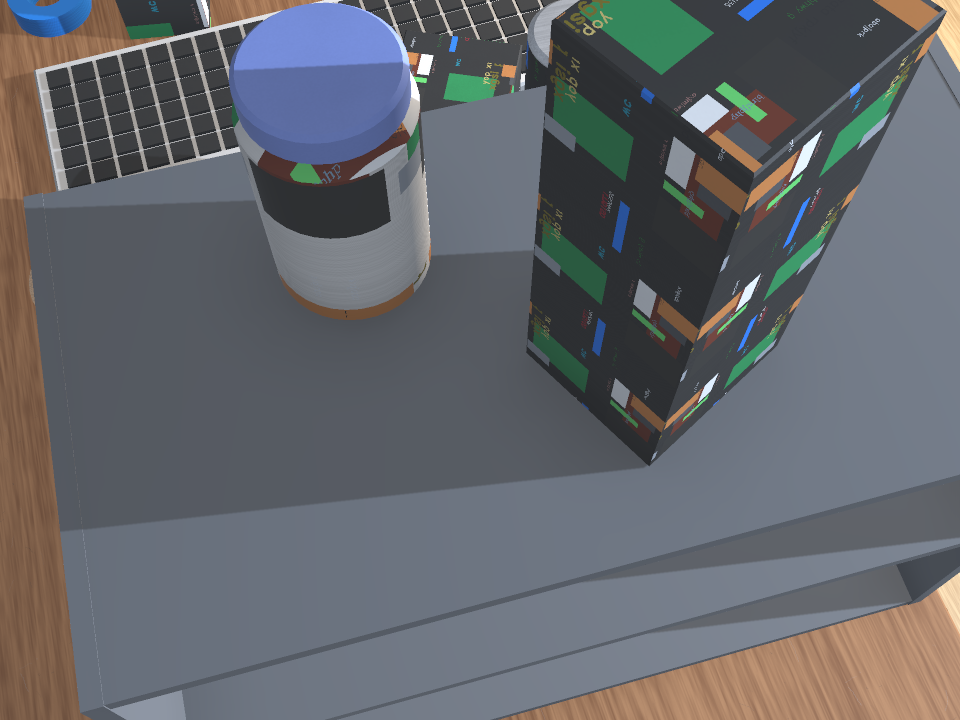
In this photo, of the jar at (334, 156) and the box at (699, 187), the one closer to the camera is the box.
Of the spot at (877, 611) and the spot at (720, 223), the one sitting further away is the spot at (877, 611).
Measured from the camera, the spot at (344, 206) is 0.387 m away.
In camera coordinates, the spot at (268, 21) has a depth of 0.379 m.
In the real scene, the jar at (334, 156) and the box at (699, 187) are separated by 0.131 m, point to point.
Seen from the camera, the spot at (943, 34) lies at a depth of 1.762 m.
